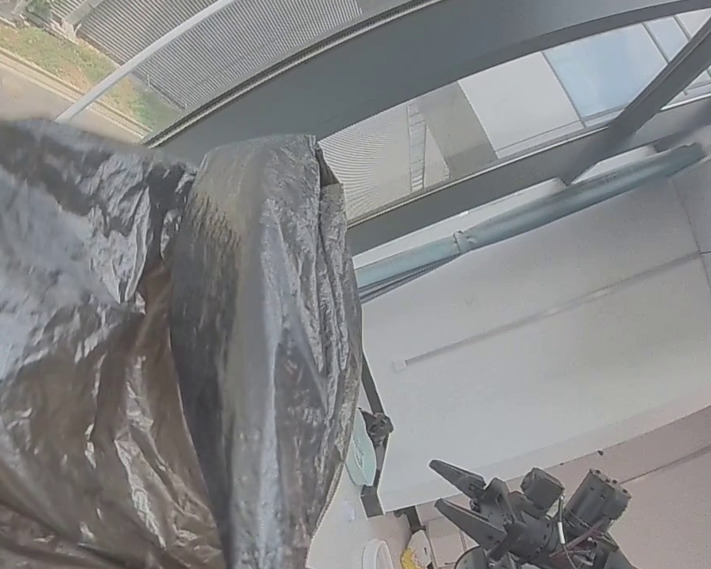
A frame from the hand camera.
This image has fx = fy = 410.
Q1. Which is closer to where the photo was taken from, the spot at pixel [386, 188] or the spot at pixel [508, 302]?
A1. The spot at pixel [386, 188].

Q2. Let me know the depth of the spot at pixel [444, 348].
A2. I'd estimate 9.9 feet.

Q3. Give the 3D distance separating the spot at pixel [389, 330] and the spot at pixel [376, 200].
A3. About 4.3 feet, straight-line.

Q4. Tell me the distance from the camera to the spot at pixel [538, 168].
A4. Roughly 7.3 feet.

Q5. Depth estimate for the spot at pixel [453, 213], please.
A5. I'd estimate 7.5 feet.

